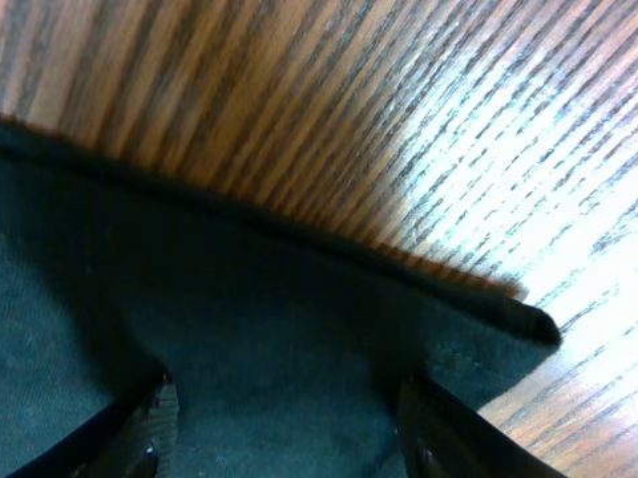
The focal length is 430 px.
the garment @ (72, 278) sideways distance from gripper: Left: 0.037 m.
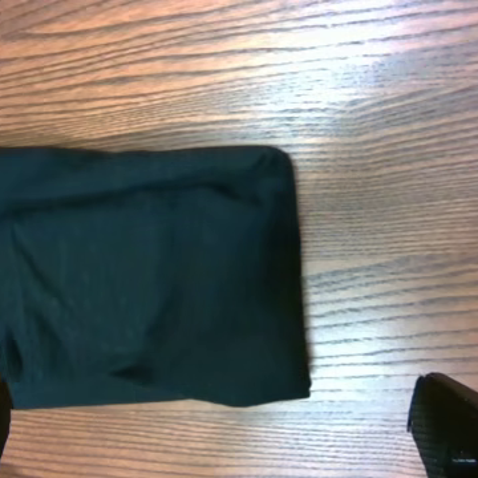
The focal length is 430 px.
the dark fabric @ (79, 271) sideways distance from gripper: Left: 0.095 m.
